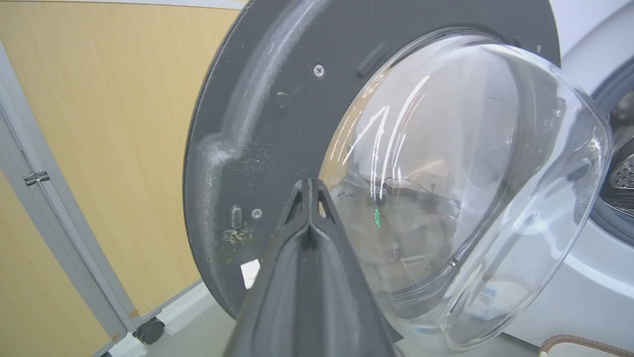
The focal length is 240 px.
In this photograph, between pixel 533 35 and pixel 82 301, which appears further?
pixel 82 301

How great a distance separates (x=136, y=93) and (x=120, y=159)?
0.118 m

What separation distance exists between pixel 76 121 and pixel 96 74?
0.259 feet

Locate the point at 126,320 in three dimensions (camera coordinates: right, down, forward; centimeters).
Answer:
(-38.5, 30.3, 48.0)

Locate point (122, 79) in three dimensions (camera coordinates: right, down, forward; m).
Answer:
(-0.315, -0.156, 0.386)

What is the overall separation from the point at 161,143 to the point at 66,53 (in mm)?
191

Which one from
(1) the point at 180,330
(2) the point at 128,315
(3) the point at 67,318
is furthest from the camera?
(1) the point at 180,330

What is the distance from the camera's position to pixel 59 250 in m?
0.374

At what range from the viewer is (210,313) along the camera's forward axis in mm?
698

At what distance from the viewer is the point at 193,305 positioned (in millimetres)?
725

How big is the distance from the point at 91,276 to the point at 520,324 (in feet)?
2.843

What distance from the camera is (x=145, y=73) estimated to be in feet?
1.358

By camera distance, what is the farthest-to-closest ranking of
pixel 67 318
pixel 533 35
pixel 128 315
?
pixel 128 315, pixel 67 318, pixel 533 35

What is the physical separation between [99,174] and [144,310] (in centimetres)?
31.5

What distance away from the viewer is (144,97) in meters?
0.420

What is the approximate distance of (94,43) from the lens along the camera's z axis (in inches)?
13.76

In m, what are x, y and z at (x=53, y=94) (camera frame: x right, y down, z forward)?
(-0.374, -0.114, 0.327)

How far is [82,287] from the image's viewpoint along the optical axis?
410 mm

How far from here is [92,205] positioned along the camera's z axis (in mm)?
394

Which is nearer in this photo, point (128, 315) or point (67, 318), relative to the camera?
point (67, 318)

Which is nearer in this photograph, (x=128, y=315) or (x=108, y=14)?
(x=108, y=14)

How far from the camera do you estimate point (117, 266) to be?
0.444m

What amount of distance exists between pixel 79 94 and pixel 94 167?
0.379ft
